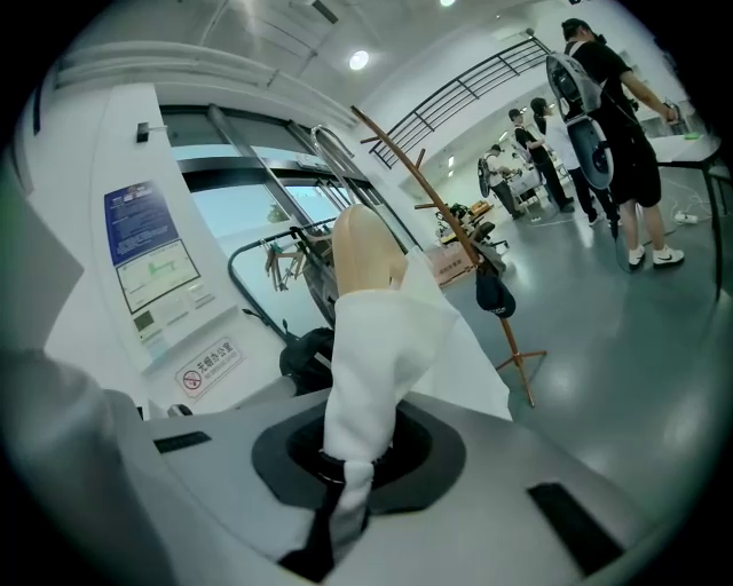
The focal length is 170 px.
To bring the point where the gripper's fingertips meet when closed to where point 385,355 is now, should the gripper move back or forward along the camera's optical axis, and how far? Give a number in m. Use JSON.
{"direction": "back", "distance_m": 0.032}

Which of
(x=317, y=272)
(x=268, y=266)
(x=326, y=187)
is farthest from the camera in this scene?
(x=326, y=187)

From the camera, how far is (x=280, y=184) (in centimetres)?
138.0

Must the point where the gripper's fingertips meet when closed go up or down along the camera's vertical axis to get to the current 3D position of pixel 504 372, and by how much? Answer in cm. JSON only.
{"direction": "down", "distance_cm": 45.7}

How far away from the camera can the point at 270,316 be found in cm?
65.3

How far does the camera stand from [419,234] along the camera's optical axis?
3579 mm

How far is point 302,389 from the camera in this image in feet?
1.710

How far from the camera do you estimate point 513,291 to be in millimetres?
1568

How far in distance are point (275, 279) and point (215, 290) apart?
349 mm

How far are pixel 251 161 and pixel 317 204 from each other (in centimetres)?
84.4

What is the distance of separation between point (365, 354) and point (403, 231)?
3.815 m

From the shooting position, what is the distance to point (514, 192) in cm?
287.9

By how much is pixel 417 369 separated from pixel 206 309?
0.719 meters

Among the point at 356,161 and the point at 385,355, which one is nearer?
the point at 385,355

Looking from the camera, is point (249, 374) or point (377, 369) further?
point (249, 374)

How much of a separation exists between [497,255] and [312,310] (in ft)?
3.707

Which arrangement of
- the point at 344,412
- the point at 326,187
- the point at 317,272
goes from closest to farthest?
1. the point at 344,412
2. the point at 317,272
3. the point at 326,187

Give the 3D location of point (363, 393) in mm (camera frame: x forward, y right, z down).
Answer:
(69, -1, 42)

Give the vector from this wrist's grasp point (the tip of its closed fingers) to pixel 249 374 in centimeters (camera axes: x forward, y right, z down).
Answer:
(41.7, -41.9, 23.0)

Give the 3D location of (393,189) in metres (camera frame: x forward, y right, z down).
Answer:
(3.431, 0.581, -2.367)

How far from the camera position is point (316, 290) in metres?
1.062

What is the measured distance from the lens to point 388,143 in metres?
0.587

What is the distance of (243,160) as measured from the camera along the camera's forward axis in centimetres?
116.1

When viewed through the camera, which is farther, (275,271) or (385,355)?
(275,271)

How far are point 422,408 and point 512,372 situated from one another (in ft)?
4.324

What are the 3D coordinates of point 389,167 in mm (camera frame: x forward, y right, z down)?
(3873, 598, -3366)

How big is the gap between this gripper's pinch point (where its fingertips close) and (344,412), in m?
0.040
